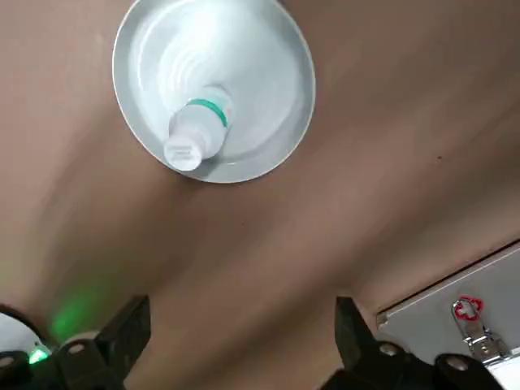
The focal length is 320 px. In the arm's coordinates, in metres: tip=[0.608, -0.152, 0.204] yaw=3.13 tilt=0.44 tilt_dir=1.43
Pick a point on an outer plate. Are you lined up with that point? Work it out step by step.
Outer plate: pixel (177, 46)
Where the gripper would land: (267, 146)
Gap right in the picture: about -0.080 m
Gap up in the picture: about 0.092 m
Picture right, in the arm's axes = (cos(yaw), sin(yaw)) = (cos(3.13), sin(3.13)) = (-1.000, 0.012)
Picture up, in the arm's axes = (-sin(yaw), cos(yaw)) = (-0.012, -1.000)
Move = gap right * picture right + gap up * picture up = -0.080 * (-1.000, 0.012) + 0.092 * (-0.012, -1.000) = (0.079, -0.093) m
Goal = tip + move = (0.608, -0.152) + (0.079, -0.093) = (0.687, -0.245) m
Length of the move = sqrt(0.079^2 + (-0.093)^2) = 0.122 m
Lined up (within 0.02 m)? 0.122 >= 0.02, so no
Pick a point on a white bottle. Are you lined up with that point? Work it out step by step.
White bottle: pixel (199, 126)
Where the gripper would land: (267, 146)
Gap right in the picture: about -0.047 m
Gap up in the picture: about 0.046 m
Picture right, in the arm's axes = (cos(yaw), sin(yaw)) = (cos(3.13), sin(3.13)) = (-1.000, 0.012)
Picture up, in the arm's axes = (-sin(yaw), cos(yaw)) = (-0.012, -1.000)
Move = gap right * picture right + gap up * picture up = -0.047 * (-1.000, 0.012) + 0.046 * (-0.012, -1.000) = (0.046, -0.047) m
Goal = tip + move = (0.608, -0.152) + (0.046, -0.047) = (0.654, -0.199) m
Length of the move = sqrt(0.046^2 + (-0.047)^2) = 0.066 m
Lined up (within 0.02 m)? 0.066 >= 0.02, so no
